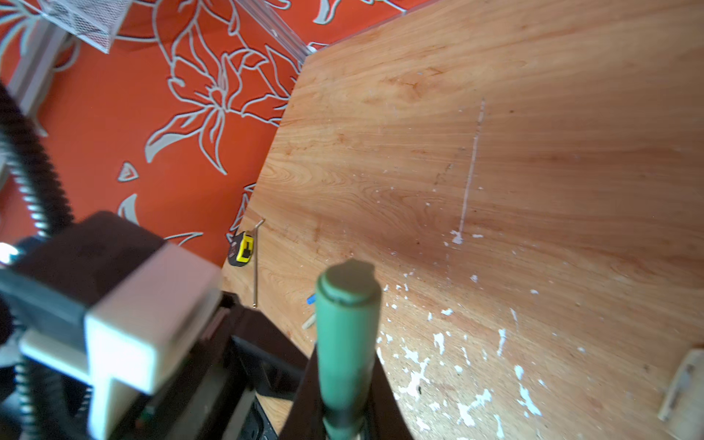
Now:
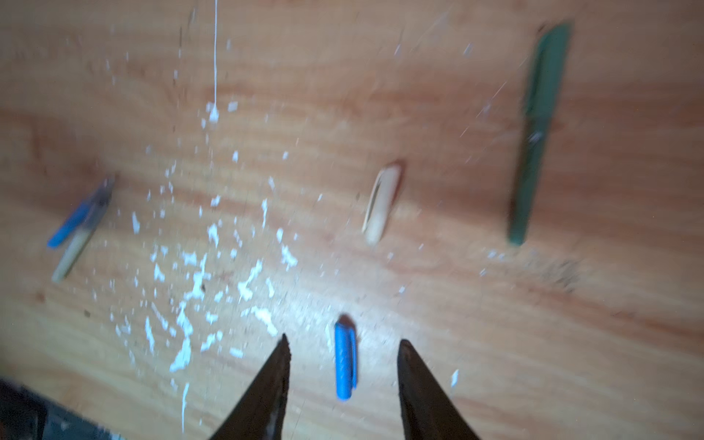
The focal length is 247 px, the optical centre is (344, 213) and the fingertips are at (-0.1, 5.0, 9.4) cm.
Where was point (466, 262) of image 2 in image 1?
out of view
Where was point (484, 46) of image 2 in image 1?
out of view
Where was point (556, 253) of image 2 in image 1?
out of view
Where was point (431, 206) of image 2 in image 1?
out of view
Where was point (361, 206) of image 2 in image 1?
[655, 384]
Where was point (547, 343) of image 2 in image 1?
out of view
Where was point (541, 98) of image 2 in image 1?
out of view
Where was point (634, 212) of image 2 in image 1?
out of view
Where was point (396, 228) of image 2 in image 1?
out of view
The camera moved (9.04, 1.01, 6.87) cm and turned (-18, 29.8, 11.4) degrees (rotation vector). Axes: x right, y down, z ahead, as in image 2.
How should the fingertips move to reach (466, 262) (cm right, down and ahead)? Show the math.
Match in image 1: out of view, so can't triangulate
Depth ≈ 18.8 cm
Right of the camera ≈ 9.4 cm
Down from the camera ≈ 3.5 cm
From the fingertips = (right, down, depth) - fingertips = (9.4, 3.5, 18.8) - (-0.1, 5.0, 9.4) = (9.5, -1.5, 9.4) cm
Between the fingers? no
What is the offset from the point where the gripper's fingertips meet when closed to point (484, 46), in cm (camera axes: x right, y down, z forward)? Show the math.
Match in image 1: out of view, so can't triangulate
Depth ≈ 18.0 cm
Right of the camera ≈ 10.3 cm
Down from the camera ≈ -11.4 cm
From the fingertips = (right, down, depth) - fingertips = (10.3, -11.4, 18.0) - (-0.1, 5.0, 9.4) = (10.4, -16.4, 8.6) cm
Between the fingers? no
